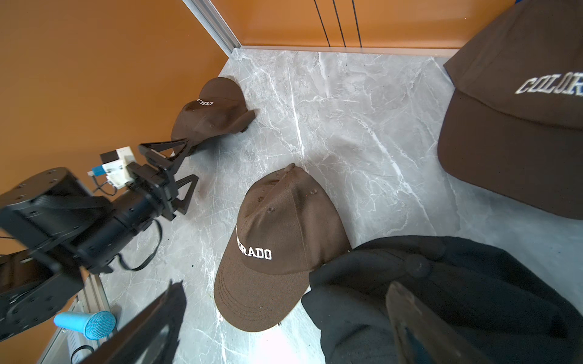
right of the claw: the brown COLORADO cap at x=511, y=146?

yes

For the brown COLORADO cap at x=511, y=146, give the up-or-down offset from the gripper's boresight in the wrist image. Give it in mm.

21 up

What depth does the camera see the brown COLORADO cap at x=511, y=146 at (mm)?

211

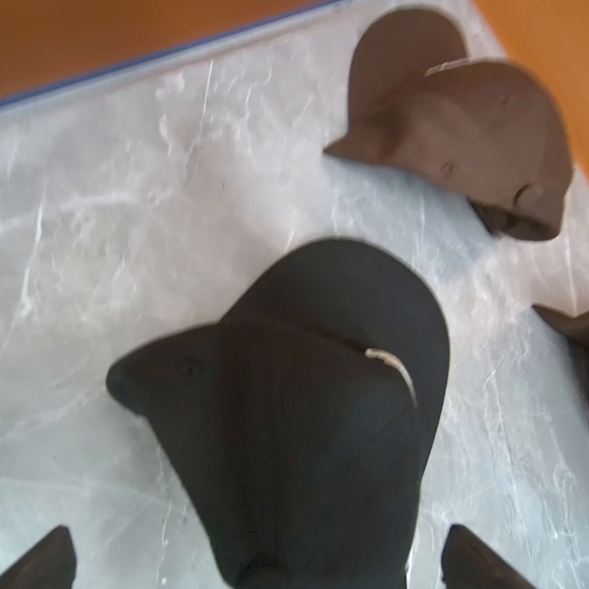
right of the claw: the brown cap at x=464, y=123?

yes

For the brown cap at x=464, y=123, give the up-or-down offset from the gripper's boresight in the wrist image. Give it in mm.

90 up

What depth does the camera see the brown cap at x=464, y=123 at (mm)?

235

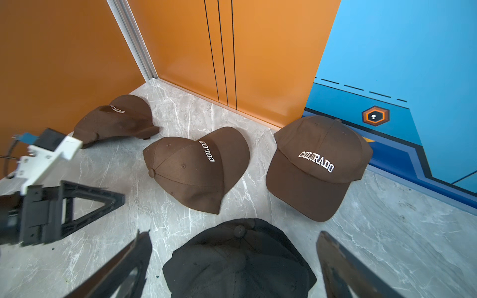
right of the claw: the brown COLORADO cap at x=125, y=118?

no

For the black cap at x=241, y=260, give the up-or-down offset from the gripper's boresight in the wrist image. Give it in mm.

74 down

What depth does the camera see the black cap at x=241, y=260 at (mm)?

159

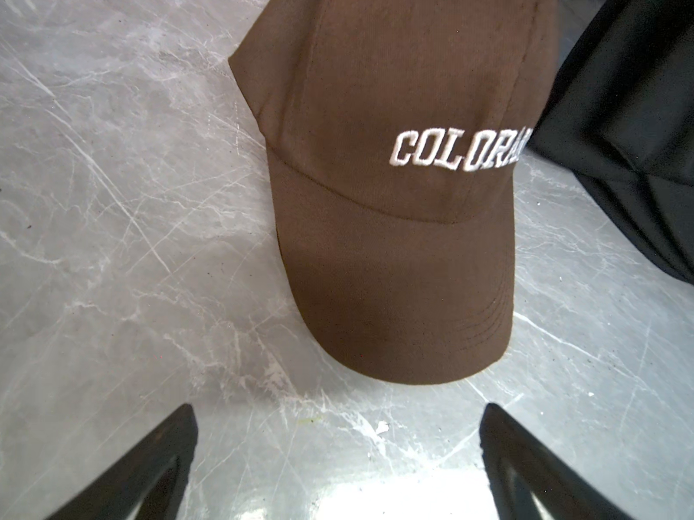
right of the claw: the brown COLORADO baseball cap?

yes

For the brown COLORADO baseball cap, give the up-or-down offset from the gripper's boresight in the wrist image. Give it in mm.

89 up

What depth does the camera see the brown COLORADO baseball cap at (mm)?

135

